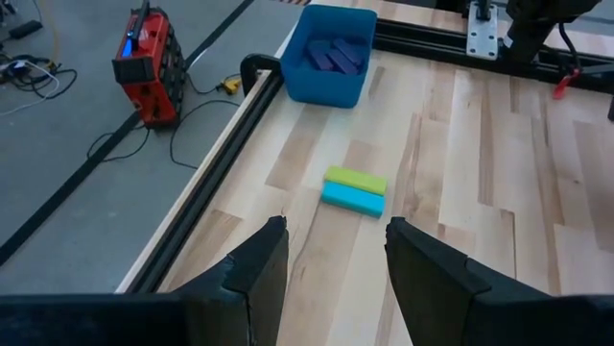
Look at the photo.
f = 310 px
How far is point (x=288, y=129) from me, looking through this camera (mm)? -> 460 mm
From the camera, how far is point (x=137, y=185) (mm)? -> 1411 mm
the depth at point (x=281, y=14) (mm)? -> 2256 mm
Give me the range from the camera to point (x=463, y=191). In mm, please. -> 395 mm
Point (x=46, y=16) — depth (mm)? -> 2290 mm
